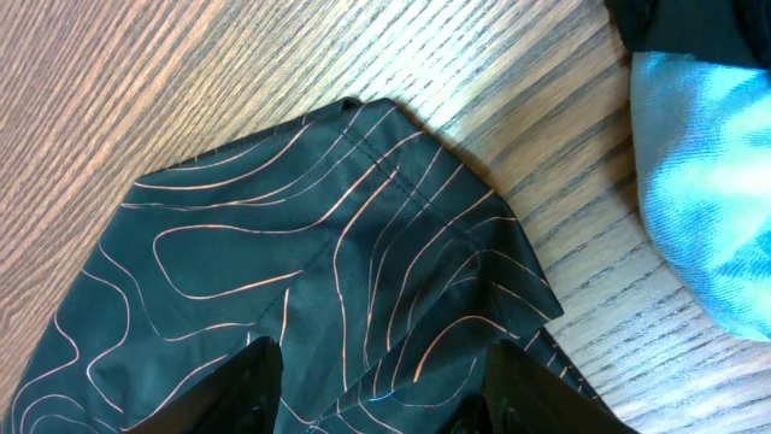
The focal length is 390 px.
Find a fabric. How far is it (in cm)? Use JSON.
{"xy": [700, 101], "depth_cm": 9.6}
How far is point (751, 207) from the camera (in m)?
0.098
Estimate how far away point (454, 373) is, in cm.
14.9
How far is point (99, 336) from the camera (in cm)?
20.1
